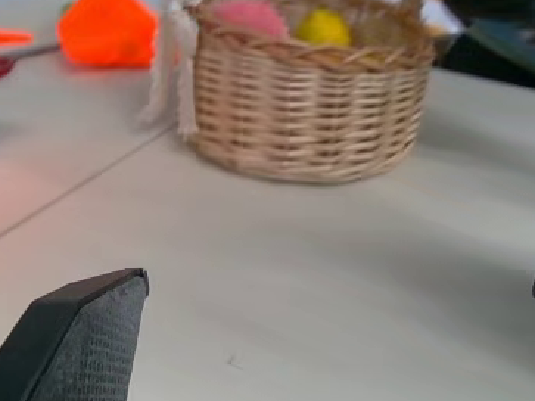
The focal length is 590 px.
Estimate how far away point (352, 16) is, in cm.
53.8
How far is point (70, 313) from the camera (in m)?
0.074
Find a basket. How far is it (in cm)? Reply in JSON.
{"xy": [279, 109], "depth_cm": 39.4}
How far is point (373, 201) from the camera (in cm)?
40.9
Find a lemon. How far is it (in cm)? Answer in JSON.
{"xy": [324, 25], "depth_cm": 51.3}
